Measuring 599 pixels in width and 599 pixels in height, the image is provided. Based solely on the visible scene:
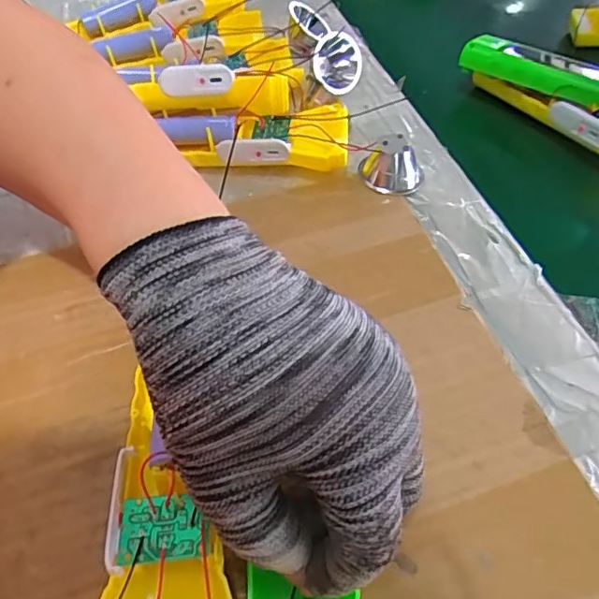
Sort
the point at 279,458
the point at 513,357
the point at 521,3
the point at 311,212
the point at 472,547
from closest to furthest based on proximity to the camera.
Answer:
the point at 279,458 → the point at 472,547 → the point at 513,357 → the point at 311,212 → the point at 521,3

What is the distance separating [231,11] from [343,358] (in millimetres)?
411

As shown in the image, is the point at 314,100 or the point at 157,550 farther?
the point at 314,100

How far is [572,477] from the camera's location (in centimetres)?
24.6

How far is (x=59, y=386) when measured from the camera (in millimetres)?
284

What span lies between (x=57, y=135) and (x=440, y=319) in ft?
0.672

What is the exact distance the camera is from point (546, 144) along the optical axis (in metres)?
0.405

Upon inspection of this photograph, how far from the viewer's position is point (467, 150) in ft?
1.580

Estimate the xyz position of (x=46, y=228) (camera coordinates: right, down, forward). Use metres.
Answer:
(-0.163, -0.045, 0.350)

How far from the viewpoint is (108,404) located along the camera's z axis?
0.902ft

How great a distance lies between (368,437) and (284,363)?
0.033 m

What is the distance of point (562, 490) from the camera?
0.796 feet

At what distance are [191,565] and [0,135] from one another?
199mm

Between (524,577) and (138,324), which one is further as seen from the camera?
(524,577)

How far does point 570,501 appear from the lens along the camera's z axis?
240 mm

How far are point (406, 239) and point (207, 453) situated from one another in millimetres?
206

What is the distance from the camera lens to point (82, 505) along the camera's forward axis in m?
0.248

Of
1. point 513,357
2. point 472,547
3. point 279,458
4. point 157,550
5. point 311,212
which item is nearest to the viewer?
point 279,458

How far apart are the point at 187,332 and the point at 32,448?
14.9 cm

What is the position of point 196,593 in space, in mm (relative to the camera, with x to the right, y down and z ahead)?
(-41, 116, 215)

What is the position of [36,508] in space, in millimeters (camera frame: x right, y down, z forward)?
(-119, 95, 248)

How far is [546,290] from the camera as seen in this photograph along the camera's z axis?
31.6 centimetres

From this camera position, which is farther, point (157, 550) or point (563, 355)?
point (563, 355)
